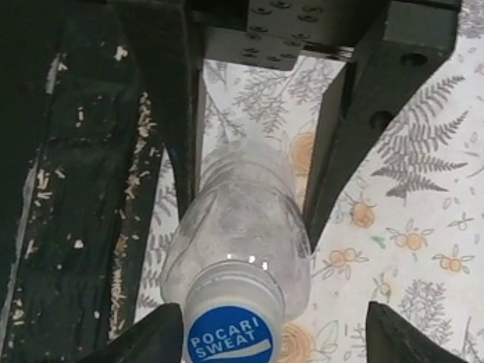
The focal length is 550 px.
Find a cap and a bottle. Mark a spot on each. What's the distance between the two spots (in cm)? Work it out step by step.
Cap: pixel (232, 312), depth: about 14.2 cm
Bottle: pixel (237, 274), depth: about 15.4 cm
Offset in the image plane: about 0.9 cm
Depth offset = 15.4 - 14.2 = 1.2 cm
Straight-line distance = sqrt(offset in the image plane^2 + depth offset^2) = sqrt(0.9^2 + 1.2^2) = 1.5 cm
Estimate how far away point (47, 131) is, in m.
0.401
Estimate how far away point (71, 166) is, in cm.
40.1
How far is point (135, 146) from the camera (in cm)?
41.3
